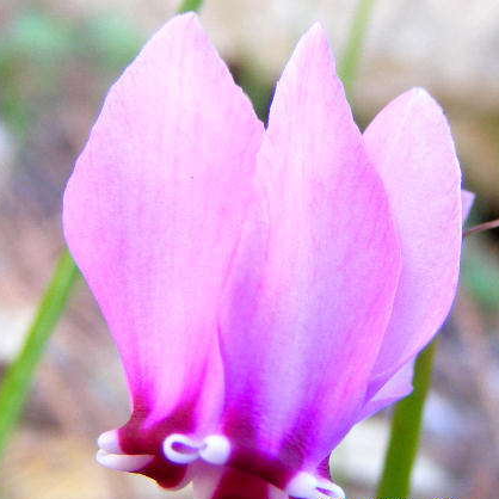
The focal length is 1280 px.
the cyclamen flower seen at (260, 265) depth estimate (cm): 6.5
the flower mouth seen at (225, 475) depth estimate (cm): 6.8
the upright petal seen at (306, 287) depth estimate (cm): 6.4
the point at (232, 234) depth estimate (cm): 6.4
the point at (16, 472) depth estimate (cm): 16.6
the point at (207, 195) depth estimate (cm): 6.3
